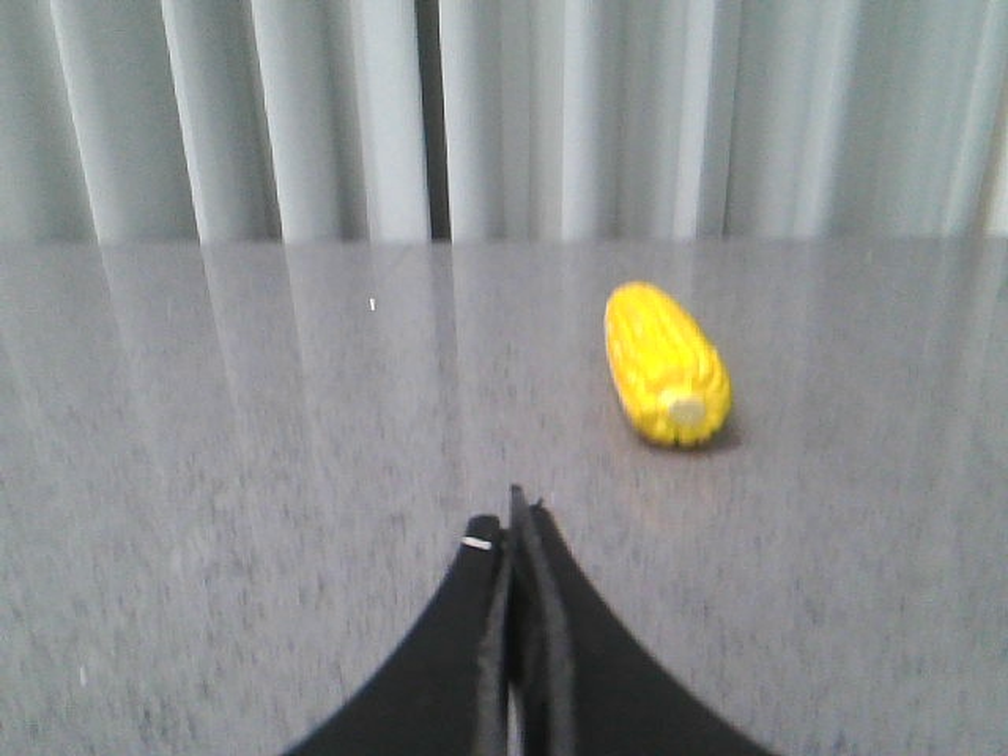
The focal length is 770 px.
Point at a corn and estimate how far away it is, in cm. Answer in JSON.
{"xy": [670, 377], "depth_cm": 35.8}
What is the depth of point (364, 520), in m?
0.323
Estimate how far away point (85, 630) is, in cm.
26.7
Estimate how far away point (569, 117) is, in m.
0.706
